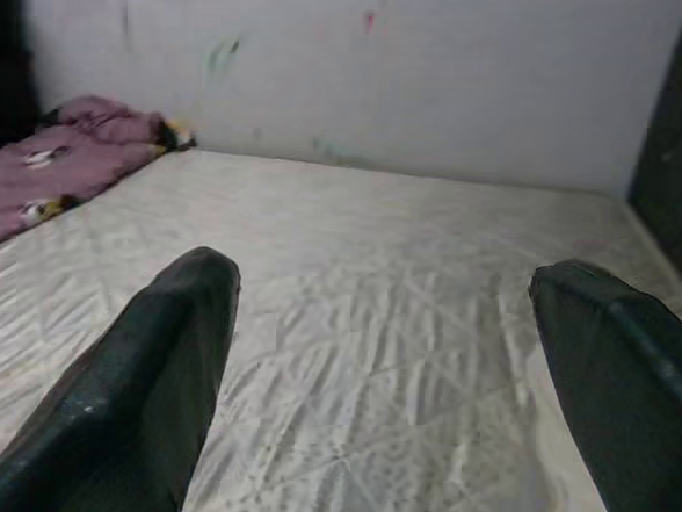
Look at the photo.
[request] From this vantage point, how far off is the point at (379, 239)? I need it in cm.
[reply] About 98.0 centimetres.
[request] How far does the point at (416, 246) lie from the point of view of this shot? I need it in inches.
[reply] About 37.7 inches.
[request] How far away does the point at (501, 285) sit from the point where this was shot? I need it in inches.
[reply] About 33.1 inches.
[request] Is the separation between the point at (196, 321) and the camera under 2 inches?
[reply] No.
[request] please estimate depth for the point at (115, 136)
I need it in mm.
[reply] About 1412 millimetres.
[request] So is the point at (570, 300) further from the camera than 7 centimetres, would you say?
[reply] Yes.
